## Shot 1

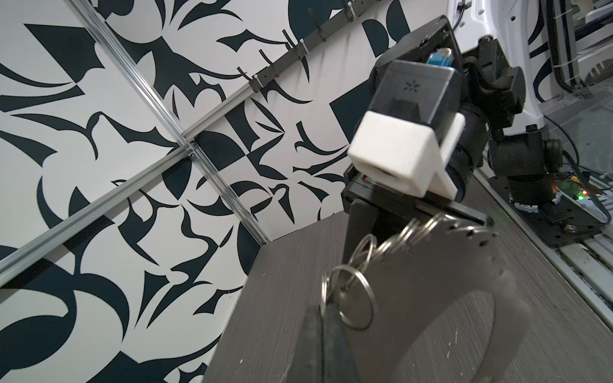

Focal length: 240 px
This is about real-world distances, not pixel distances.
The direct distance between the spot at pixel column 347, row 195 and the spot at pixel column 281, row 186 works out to 0.697 metres.
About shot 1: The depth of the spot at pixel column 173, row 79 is 0.747 metres.
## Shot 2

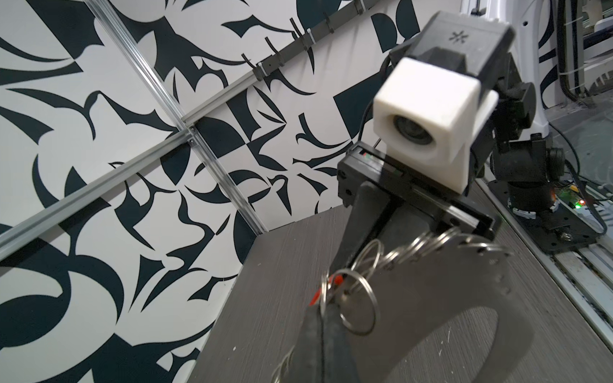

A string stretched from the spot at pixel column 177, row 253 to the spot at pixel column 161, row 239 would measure 0.057 metres.
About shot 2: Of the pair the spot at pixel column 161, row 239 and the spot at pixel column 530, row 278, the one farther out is the spot at pixel column 161, row 239.
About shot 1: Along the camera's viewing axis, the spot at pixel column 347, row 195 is 0.178 metres out.
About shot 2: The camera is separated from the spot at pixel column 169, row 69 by 0.740 metres.
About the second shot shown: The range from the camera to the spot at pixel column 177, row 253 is 0.674 metres.
